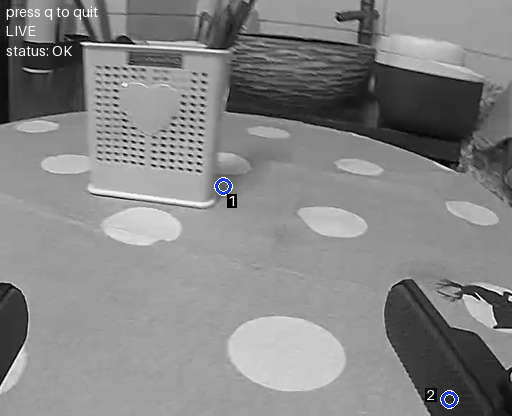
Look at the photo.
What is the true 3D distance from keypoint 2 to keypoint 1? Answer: 42.8 centimetres
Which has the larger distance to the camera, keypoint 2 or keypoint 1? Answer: Keypoint 1
